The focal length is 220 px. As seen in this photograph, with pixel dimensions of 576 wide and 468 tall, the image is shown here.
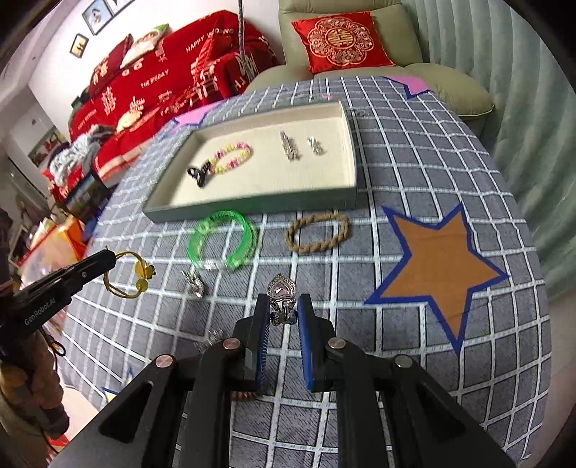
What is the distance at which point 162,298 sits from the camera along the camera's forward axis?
0.756ft

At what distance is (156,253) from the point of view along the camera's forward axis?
0.270m

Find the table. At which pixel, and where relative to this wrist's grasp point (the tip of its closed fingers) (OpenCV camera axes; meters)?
(414, 151), offset (0.181, -0.168, 0.116)

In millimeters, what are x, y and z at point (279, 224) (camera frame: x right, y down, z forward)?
(-2, -23, 238)

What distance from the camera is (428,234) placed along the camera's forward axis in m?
0.186

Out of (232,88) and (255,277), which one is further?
(232,88)

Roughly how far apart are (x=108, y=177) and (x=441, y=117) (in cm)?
195.2

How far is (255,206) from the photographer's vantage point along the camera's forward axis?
0.237 m

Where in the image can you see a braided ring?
(316, 233)

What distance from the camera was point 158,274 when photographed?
0.825 feet

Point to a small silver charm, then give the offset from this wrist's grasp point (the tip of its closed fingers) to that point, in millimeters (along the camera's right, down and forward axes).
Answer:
[195, 284], offset (-95, 5, 96)

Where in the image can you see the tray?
(251, 201)

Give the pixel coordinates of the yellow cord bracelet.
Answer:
[135, 275]

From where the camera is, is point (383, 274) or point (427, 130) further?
point (427, 130)

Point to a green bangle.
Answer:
[219,239]

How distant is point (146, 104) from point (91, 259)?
189.3cm

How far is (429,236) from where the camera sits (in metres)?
0.184

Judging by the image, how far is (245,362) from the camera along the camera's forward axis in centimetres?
6.7

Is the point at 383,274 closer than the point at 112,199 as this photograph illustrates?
Yes

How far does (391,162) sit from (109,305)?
44.4cm

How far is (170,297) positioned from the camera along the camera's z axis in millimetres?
228

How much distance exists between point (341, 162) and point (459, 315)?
0.725ft

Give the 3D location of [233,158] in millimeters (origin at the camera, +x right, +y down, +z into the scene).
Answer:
(-76, -137, 321)
